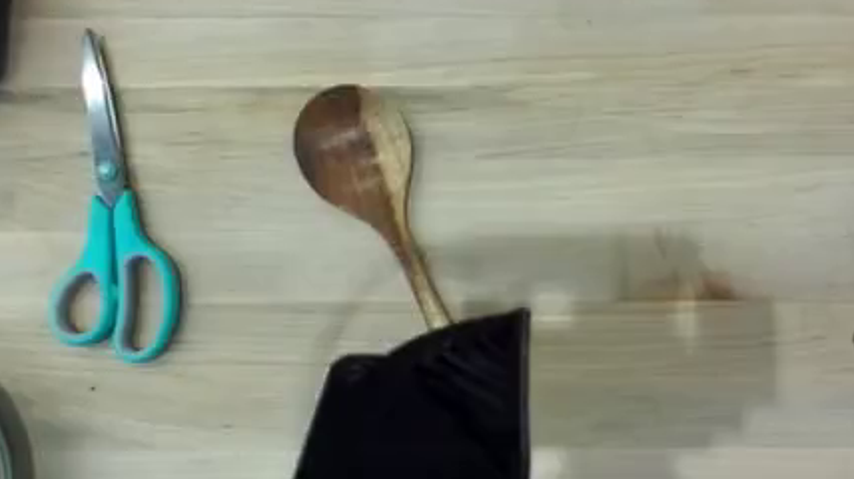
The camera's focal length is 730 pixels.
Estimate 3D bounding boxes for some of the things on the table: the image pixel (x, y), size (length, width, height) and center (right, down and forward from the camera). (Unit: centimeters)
1. wooden spoon: [356, 150]; [15.4, 6.7, 1.9]; [-3.3, -1.6, 46.1] cm

